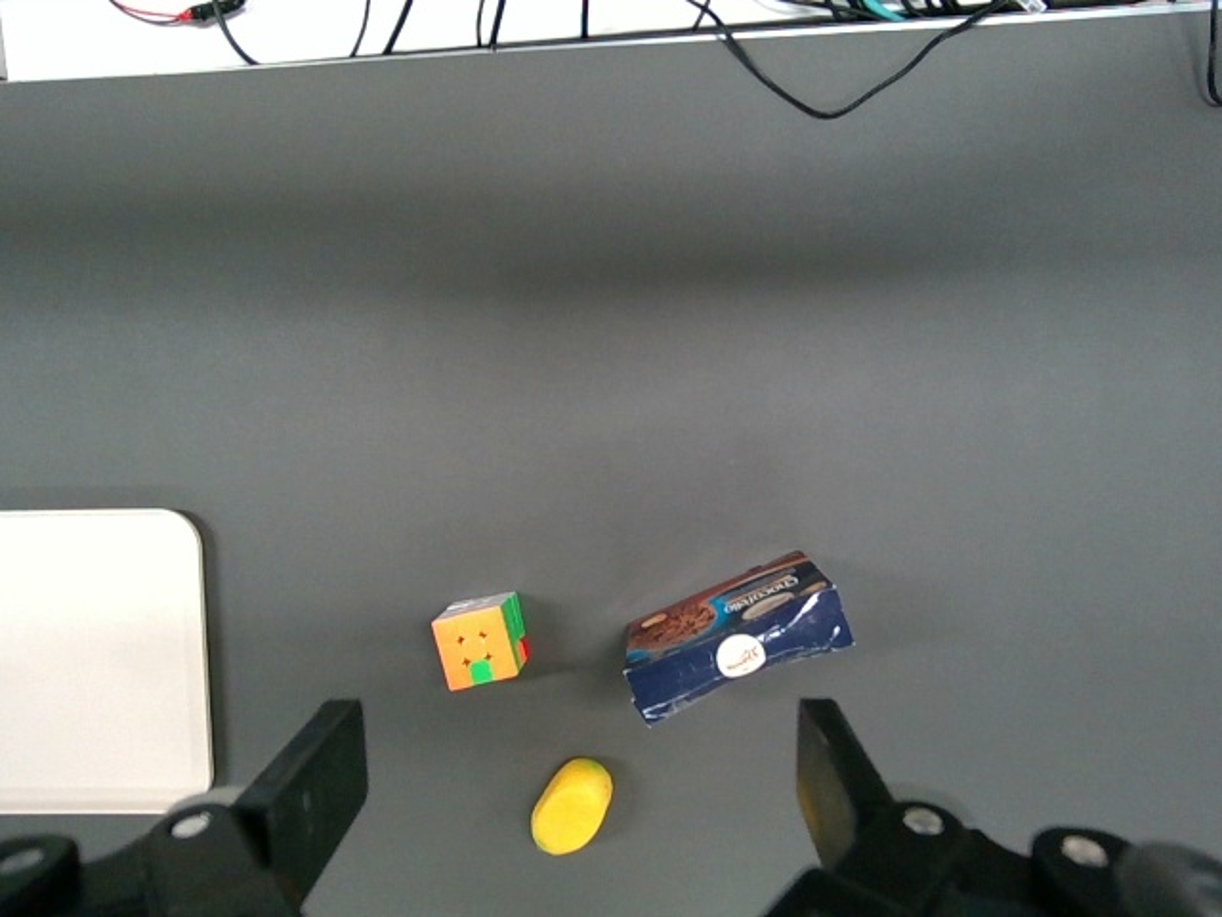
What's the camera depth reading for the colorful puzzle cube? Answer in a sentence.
I'd estimate 56.0 cm.
